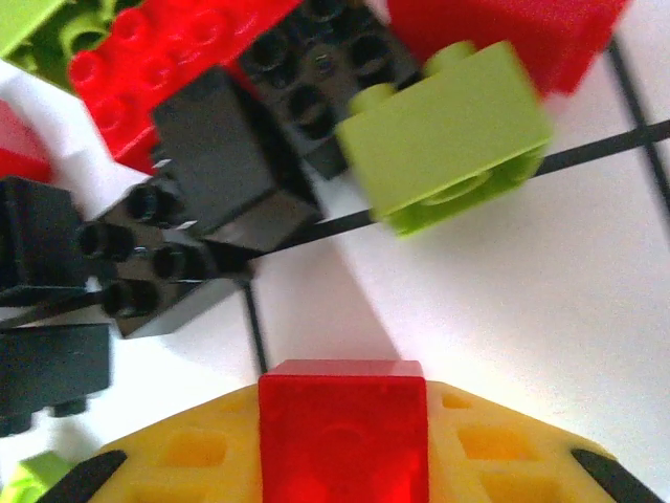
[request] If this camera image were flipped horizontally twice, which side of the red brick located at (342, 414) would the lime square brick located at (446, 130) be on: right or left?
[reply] Right.
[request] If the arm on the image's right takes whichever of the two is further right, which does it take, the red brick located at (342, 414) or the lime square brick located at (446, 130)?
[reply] The lime square brick.
